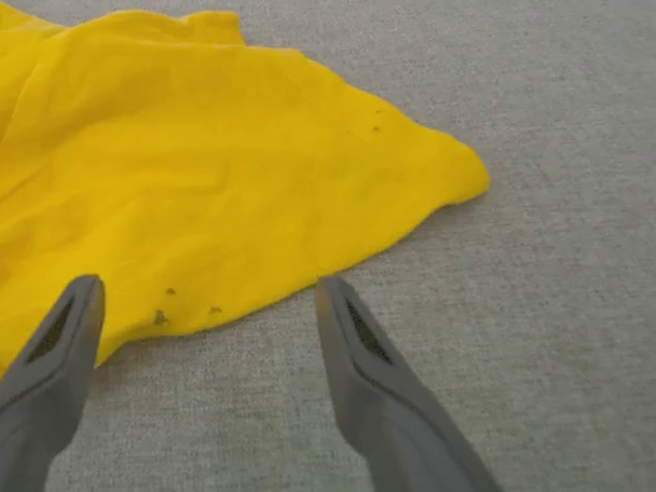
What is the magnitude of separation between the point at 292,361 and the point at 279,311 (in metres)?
0.015

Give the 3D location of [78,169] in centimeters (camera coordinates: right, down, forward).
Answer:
(-8.0, -2.5, 16.0)

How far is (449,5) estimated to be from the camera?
26.2 cm

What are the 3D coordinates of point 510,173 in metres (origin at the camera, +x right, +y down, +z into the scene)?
(0.057, -0.024, 0.184)

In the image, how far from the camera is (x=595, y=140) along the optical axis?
19.6 cm

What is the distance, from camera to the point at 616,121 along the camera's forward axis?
20.4 centimetres

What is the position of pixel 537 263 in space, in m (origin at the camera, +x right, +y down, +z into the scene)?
(0.057, 0.005, 0.163)

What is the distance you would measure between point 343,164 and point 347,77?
0.196ft

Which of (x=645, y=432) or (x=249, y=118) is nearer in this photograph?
(x=645, y=432)

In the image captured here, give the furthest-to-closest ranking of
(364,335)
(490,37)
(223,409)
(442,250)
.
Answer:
1. (490,37)
2. (442,250)
3. (223,409)
4. (364,335)

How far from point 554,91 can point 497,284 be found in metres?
0.096

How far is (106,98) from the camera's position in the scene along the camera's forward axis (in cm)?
16.5

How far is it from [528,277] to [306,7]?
17.4 cm

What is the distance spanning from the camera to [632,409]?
14.2 cm

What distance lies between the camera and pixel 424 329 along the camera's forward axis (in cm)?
14.9

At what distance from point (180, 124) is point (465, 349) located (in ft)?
0.362

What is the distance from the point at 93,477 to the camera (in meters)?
0.123

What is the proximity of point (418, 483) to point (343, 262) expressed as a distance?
90 mm

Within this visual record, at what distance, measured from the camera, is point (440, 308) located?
15.3 cm

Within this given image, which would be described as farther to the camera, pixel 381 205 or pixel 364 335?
pixel 381 205

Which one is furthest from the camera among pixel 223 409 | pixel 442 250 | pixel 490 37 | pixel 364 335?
pixel 490 37

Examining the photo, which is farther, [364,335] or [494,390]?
[494,390]

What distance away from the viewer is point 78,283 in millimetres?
91
